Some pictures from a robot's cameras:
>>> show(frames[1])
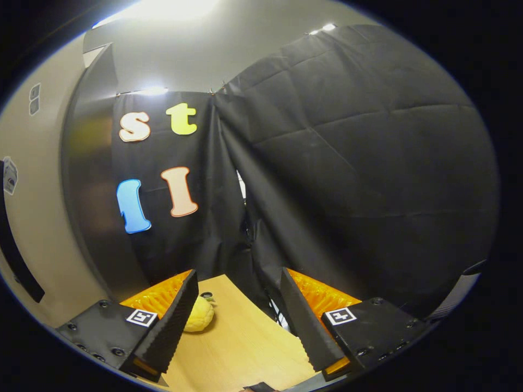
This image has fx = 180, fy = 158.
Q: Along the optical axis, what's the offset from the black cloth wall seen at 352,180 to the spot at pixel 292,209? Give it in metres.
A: 0.231 m
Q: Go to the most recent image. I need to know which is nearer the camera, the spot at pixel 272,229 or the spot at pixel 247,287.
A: The spot at pixel 272,229
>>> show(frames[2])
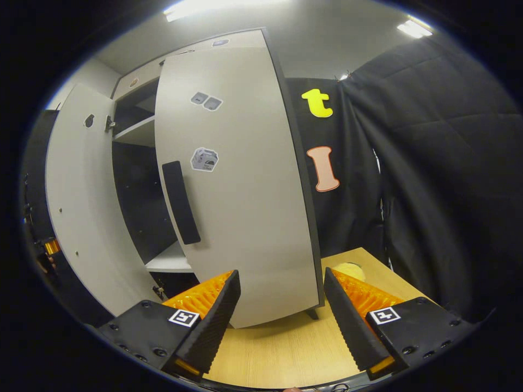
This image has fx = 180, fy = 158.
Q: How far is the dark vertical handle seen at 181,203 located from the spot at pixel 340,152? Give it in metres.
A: 1.059 m
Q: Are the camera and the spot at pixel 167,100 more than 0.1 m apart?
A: Yes
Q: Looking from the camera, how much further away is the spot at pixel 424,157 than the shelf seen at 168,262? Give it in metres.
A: 0.079 m
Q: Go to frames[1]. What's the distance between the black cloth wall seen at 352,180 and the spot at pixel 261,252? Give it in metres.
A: 0.658 m
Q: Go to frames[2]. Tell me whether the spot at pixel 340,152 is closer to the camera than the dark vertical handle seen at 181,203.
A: No
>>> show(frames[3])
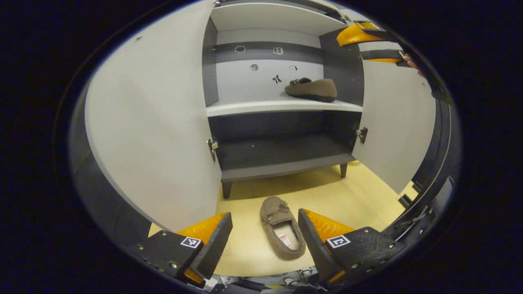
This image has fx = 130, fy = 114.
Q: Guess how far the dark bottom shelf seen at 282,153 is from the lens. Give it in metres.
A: 0.459 m
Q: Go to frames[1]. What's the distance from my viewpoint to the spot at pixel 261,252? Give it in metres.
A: 0.920 m
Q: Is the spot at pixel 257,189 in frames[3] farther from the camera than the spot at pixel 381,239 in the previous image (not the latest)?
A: No
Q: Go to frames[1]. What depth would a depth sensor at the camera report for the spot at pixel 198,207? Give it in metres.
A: 0.977 m
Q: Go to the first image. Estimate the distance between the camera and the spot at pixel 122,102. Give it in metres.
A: 0.637 m
